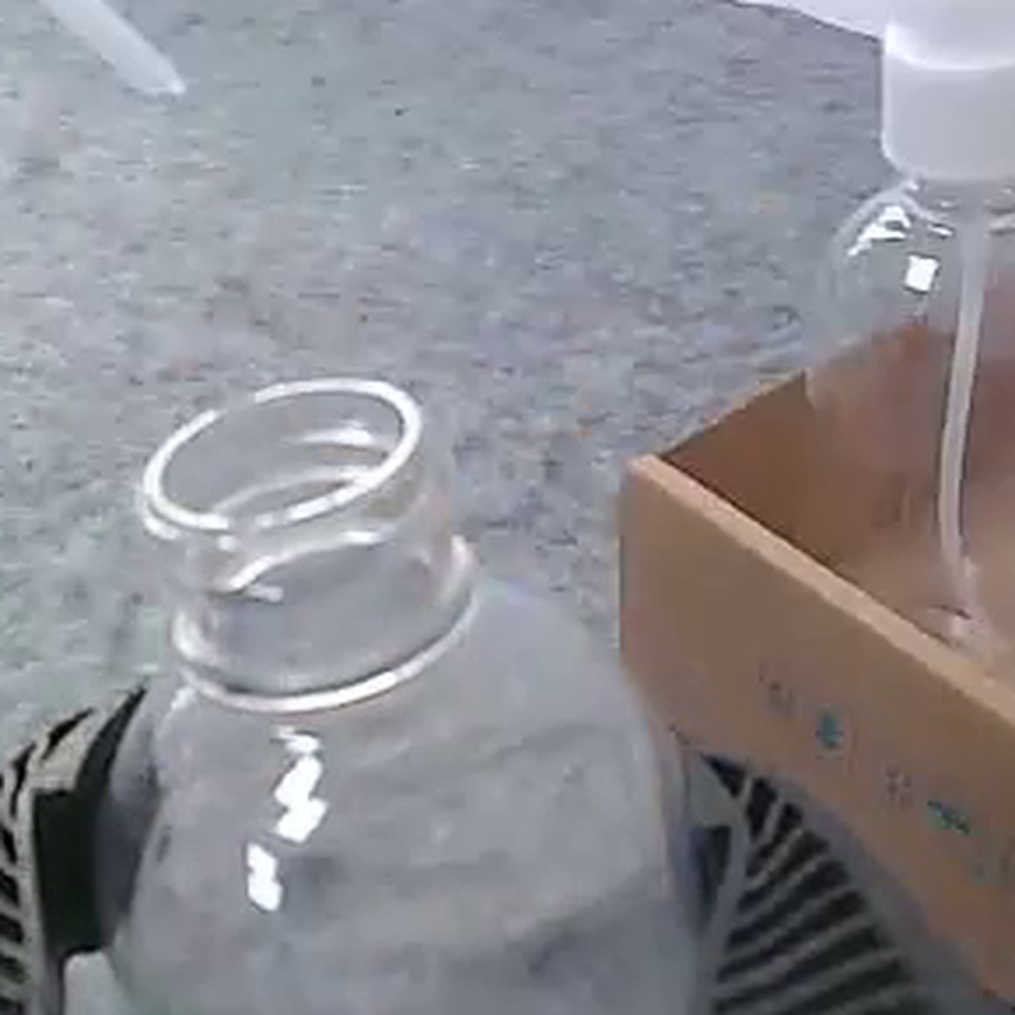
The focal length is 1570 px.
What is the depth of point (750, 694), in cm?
26.1
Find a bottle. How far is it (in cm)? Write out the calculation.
Pixel: (397, 883)
Edge pixels: (103, 829), (677, 829)
Apparent span = 677 - 103 = 574 px
Physical span ~ 4.2 cm
Distance = focal length * physical span / apparent span = 1570 * 4.2 / 574 = 11.5 cm
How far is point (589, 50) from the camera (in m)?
0.532
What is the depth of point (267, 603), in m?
0.106
